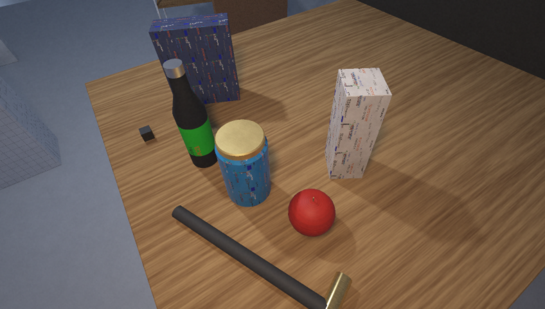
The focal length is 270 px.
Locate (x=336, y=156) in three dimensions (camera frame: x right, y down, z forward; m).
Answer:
(0.117, 0.003, 0.494)

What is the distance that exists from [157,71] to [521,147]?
0.966 meters

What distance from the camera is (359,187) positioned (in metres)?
0.534

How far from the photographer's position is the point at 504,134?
61.0cm

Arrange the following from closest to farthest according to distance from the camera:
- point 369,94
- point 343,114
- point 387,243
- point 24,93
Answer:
1. point 369,94
2. point 343,114
3. point 387,243
4. point 24,93

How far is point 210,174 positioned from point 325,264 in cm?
28.8

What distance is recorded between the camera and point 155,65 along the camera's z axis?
0.859 m

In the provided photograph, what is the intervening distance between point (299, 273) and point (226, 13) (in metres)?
0.560

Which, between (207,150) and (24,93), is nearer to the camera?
(207,150)

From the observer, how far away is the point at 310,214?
0.424 meters

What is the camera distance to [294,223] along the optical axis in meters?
0.440

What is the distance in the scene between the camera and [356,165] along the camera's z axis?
51.5 cm

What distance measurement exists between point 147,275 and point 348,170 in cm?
40.1

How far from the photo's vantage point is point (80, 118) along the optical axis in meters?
1.891

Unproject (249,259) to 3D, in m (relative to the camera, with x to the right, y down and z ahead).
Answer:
(-0.037, 0.165, 0.426)

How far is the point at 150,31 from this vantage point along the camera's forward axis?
0.566 metres

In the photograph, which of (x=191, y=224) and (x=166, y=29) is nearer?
(x=191, y=224)
